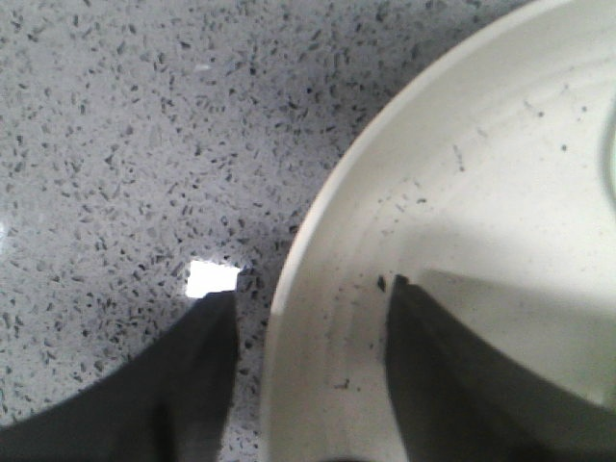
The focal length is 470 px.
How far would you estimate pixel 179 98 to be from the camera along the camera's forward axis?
135 millimetres

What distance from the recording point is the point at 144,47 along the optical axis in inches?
5.34

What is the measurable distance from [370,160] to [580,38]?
2.34 inches

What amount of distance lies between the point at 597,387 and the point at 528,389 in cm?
6.8

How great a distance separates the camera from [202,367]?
89mm

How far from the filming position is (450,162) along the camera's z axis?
0.126 metres

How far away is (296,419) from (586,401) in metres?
0.075

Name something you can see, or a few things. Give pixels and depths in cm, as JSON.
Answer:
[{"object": "plate", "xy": [482, 192], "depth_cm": 12.6}]

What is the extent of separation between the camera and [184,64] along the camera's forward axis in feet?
0.441

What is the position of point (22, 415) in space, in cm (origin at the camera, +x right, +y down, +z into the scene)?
(-8.5, 6.1, 14.1)

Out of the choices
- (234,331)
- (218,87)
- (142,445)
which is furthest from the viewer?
(218,87)

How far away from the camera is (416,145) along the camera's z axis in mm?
123

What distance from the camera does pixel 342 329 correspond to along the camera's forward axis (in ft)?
0.420

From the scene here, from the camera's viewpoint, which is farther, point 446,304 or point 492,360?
point 446,304

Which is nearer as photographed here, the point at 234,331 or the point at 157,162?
the point at 234,331

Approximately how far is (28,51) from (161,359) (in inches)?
4.24

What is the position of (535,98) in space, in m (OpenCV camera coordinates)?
(0.059, -0.029, 0.123)

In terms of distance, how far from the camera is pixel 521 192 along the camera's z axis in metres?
0.125
